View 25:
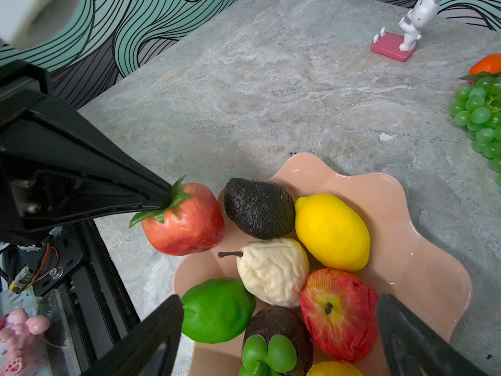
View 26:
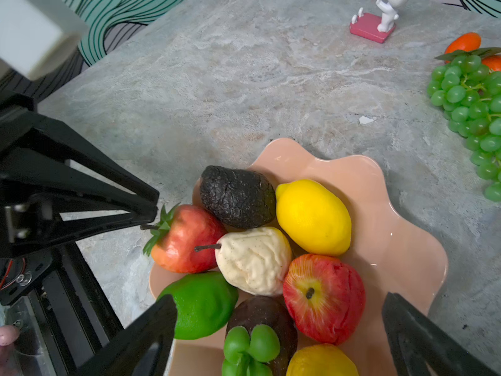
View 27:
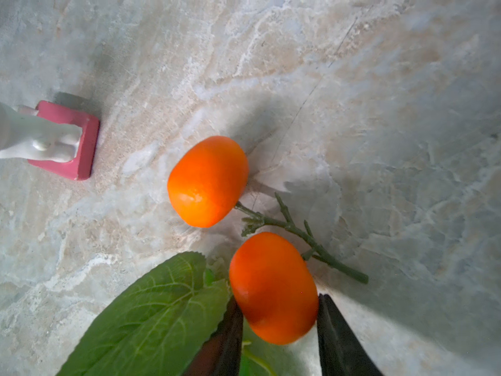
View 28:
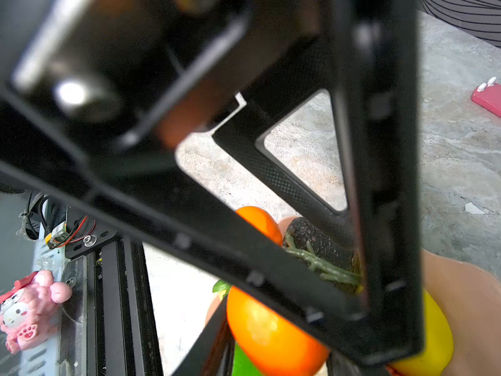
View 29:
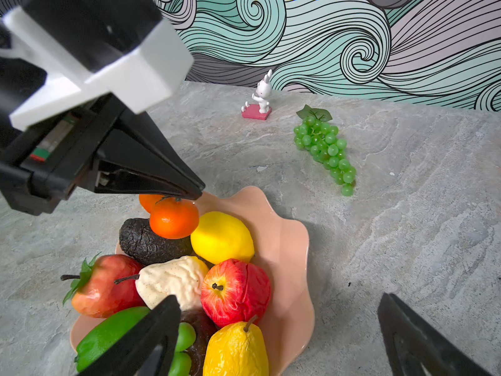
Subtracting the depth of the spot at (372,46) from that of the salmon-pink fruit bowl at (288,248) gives -21 centimetres.
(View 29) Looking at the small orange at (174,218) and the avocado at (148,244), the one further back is the avocado.
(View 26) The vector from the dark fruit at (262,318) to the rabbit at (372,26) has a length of 46 centimetres.
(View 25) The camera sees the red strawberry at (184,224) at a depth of 16 centimetres.
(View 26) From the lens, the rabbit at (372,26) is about 35 centimetres away.
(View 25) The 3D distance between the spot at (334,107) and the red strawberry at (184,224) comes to 30 centimetres.
